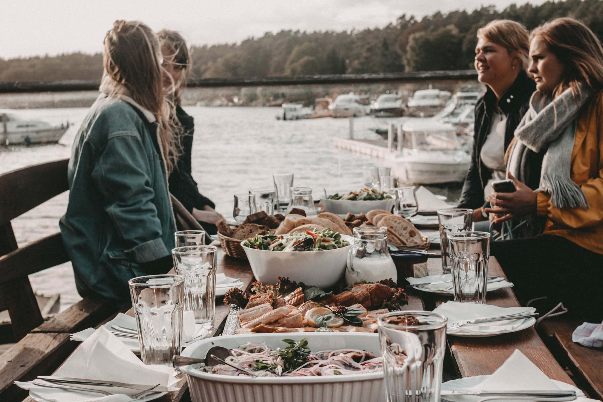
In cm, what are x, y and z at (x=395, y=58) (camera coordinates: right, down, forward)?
(129, -196, 788)

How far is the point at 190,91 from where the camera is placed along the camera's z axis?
126 inches

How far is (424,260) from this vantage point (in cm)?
162

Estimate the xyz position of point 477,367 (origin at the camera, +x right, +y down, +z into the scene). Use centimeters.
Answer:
(30, 29, 99)

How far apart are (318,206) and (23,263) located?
1338 millimetres

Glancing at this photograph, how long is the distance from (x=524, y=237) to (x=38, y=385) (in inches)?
89.3

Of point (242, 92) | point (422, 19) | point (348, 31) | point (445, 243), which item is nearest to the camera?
point (445, 243)

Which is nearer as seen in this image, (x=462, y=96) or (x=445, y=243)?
(x=445, y=243)

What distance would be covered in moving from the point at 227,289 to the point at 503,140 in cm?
224

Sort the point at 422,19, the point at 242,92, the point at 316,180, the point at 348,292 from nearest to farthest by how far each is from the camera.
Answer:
the point at 348,292
the point at 242,92
the point at 316,180
the point at 422,19

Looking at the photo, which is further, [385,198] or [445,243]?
[385,198]

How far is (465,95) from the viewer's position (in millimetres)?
18531

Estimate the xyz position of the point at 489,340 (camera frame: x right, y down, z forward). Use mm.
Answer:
(367, 273, 1122)

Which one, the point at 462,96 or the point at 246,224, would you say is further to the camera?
the point at 462,96

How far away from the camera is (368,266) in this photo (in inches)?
55.7

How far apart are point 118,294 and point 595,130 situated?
209 centimetres

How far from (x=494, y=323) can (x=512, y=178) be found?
5.07 ft

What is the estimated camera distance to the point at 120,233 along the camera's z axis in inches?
87.7

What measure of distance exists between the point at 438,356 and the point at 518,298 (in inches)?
74.8

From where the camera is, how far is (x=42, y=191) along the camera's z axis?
235cm

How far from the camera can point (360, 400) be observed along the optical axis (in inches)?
30.2

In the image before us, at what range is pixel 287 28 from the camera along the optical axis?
20.2ft

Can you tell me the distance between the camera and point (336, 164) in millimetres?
7004
